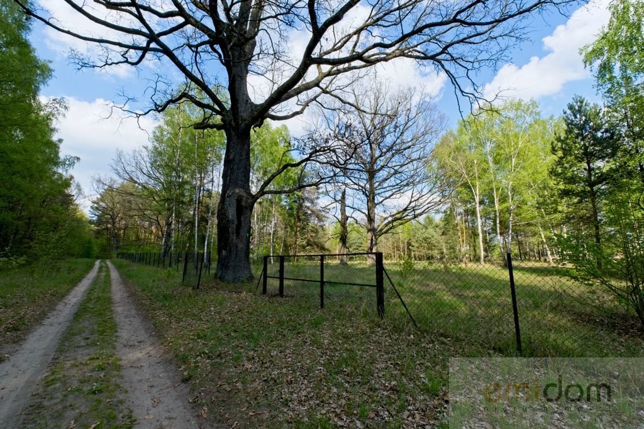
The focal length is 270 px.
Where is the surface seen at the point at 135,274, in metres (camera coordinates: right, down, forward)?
(-11.08, 3.55, 16.08)

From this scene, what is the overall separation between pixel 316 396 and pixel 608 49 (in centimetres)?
1927

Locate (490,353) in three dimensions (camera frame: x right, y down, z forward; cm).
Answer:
(261, 216, 419)

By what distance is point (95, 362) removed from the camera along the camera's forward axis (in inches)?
168

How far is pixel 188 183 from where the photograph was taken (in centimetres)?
2088

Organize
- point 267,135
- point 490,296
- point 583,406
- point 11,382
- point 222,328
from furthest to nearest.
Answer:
point 267,135 > point 490,296 > point 222,328 > point 11,382 > point 583,406

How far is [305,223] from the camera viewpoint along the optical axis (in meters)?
27.6

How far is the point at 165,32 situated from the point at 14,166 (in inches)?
424

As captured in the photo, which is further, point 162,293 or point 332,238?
point 332,238

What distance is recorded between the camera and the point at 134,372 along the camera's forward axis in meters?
4.05

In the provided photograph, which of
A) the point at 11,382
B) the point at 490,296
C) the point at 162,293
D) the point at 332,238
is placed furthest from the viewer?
the point at 332,238

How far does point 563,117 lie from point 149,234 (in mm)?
50707

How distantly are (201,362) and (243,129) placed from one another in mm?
7933

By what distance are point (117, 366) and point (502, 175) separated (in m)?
27.2

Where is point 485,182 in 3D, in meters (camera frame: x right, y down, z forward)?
(15.24, -2.98, 25.16)

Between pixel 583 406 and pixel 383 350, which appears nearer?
pixel 583 406

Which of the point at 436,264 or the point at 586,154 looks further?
the point at 586,154

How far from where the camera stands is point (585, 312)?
6066mm

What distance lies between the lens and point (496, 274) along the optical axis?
5695 mm

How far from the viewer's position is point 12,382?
364 cm

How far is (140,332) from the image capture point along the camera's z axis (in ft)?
19.2

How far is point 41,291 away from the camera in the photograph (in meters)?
9.29

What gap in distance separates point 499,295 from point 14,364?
10184mm
